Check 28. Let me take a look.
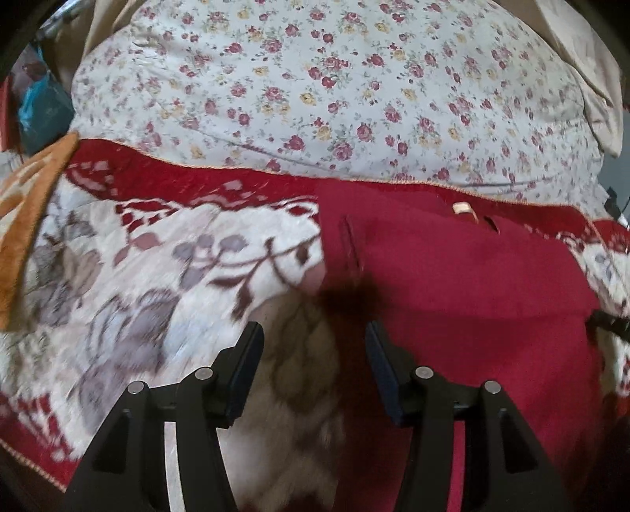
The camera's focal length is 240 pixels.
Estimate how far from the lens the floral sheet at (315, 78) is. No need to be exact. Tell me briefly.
31 cm or so.
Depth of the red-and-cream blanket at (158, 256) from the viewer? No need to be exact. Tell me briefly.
21 cm from the camera.
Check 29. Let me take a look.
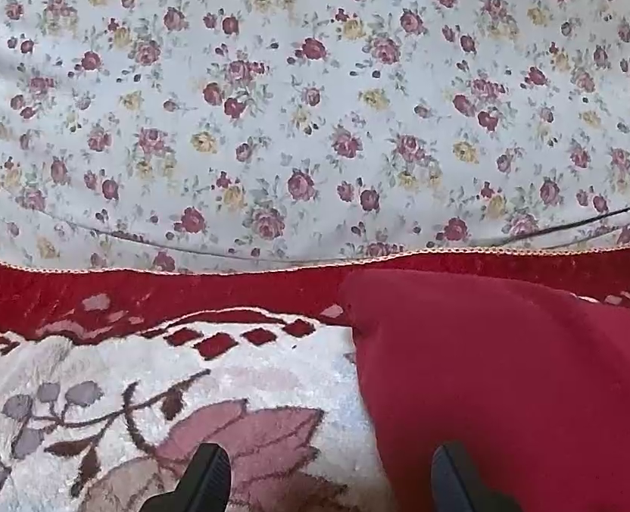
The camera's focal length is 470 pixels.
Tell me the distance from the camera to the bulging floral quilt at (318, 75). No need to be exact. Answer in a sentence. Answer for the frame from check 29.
The camera is 45 cm from the bulging floral quilt at (318, 75).
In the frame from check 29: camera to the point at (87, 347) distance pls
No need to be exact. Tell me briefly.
About 32 cm.
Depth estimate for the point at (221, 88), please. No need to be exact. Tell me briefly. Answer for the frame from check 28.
31 cm.
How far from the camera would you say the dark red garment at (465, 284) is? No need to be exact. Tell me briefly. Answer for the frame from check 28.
Looks like 17 cm.
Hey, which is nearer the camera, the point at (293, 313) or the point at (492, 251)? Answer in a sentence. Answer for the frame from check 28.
The closer one is the point at (293, 313).
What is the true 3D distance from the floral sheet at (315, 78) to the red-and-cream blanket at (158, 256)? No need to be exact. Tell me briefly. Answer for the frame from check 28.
Roughly 35 cm in a straight line.
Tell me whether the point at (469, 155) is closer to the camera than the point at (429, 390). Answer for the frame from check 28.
No
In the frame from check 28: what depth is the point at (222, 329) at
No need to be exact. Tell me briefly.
Depth: 16 cm.
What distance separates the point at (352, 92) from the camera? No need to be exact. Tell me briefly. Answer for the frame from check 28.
31 cm from the camera.
